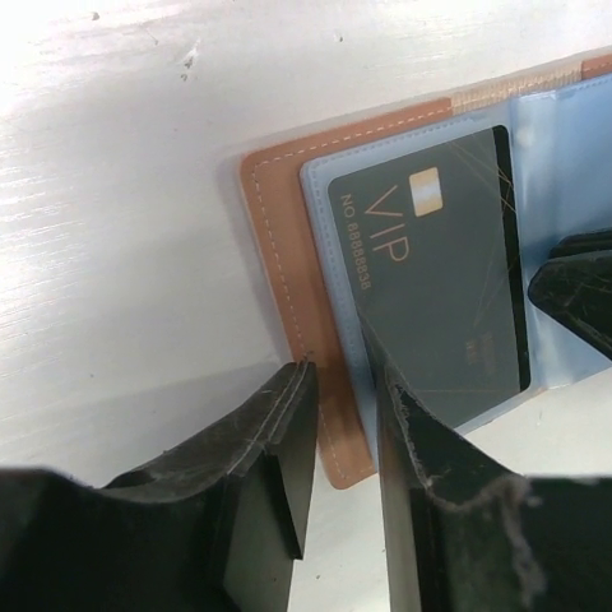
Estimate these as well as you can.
From the jaws, the card holder at (x=272, y=255) is off to the left as seen in the photo.
Taking the card holder at (x=272, y=255) as reference, the dark VIP card at (x=439, y=282) appears on the right side in the photo.
